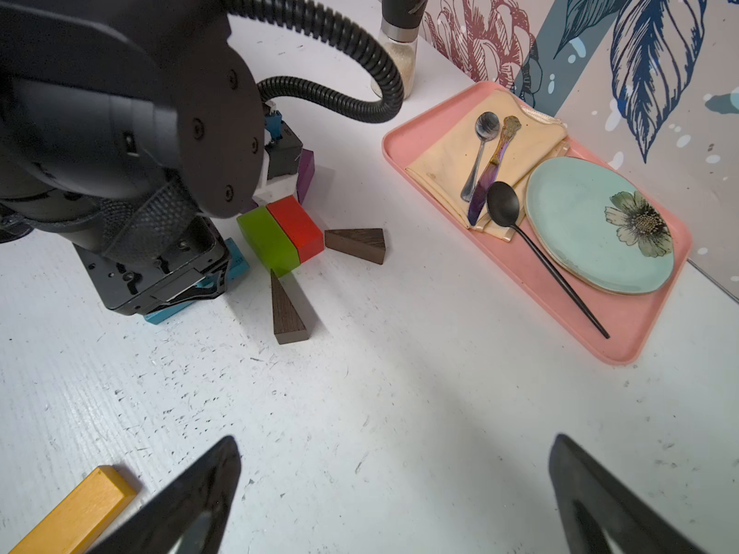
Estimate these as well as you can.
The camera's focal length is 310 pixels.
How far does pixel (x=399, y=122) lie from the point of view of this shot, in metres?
0.446 metres

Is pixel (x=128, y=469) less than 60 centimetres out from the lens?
Yes

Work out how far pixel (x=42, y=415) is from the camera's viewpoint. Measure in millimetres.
253 millimetres

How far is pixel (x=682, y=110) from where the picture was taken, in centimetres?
35.2 centimetres

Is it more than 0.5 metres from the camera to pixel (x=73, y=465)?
No

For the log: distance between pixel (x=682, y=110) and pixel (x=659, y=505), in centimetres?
41.7 centimetres

